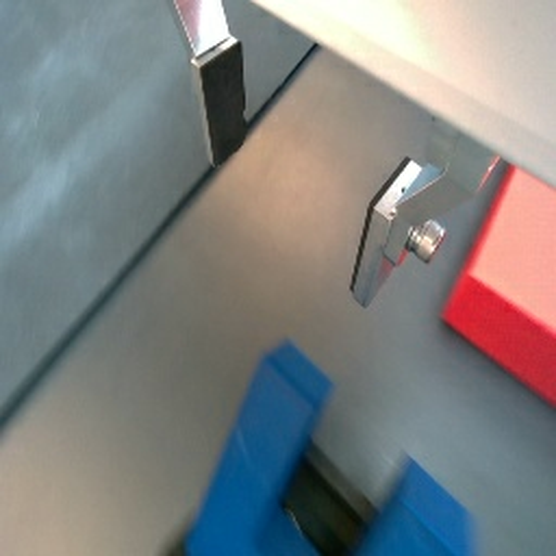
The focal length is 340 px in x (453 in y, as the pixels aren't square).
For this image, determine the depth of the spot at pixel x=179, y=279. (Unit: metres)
0.279 metres.
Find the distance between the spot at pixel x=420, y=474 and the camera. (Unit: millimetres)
146 millimetres.
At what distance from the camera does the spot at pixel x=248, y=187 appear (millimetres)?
309 millimetres.
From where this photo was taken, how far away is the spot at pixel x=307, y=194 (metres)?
0.303 metres.
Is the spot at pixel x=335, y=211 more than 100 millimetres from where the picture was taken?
Yes.
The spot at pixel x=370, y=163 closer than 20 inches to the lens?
Yes.
